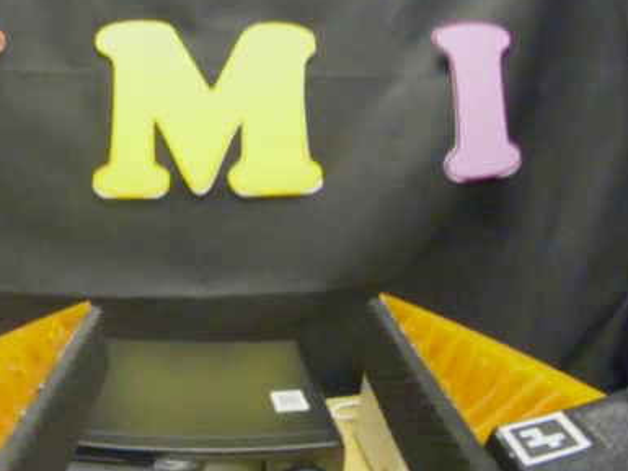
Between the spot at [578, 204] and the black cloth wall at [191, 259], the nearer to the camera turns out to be the black cloth wall at [191, 259].
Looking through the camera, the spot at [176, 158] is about 0.752m away.
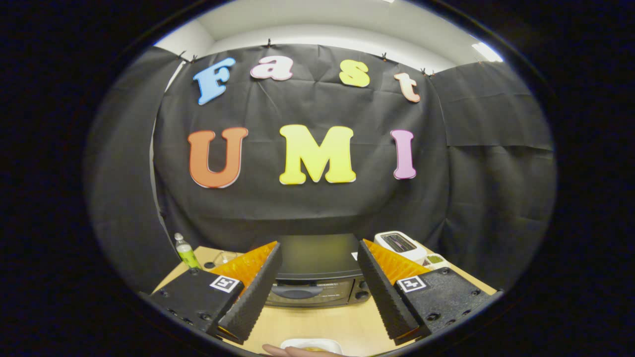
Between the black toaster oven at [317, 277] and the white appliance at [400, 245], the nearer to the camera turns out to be the black toaster oven.
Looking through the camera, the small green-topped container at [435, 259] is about 0.482m away.
